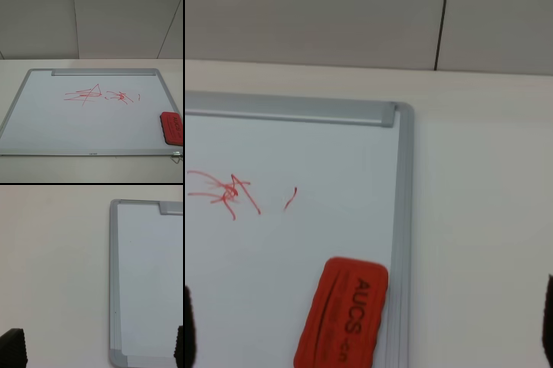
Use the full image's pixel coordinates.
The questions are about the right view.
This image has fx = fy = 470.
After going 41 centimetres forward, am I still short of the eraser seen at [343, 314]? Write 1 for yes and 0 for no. 0
